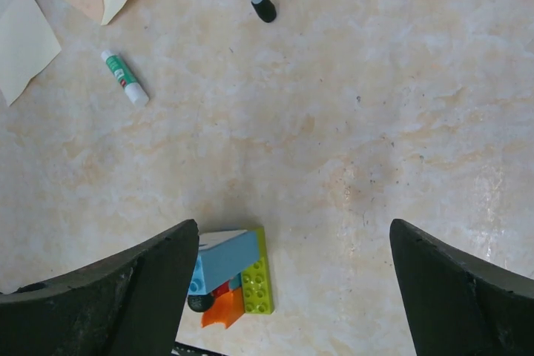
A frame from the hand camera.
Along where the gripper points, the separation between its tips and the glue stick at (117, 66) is 0.282 meters.
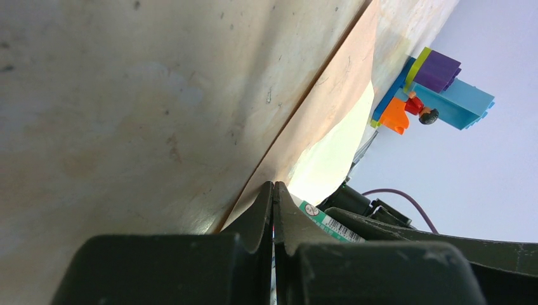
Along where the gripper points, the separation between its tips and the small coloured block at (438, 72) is 0.219 meters.
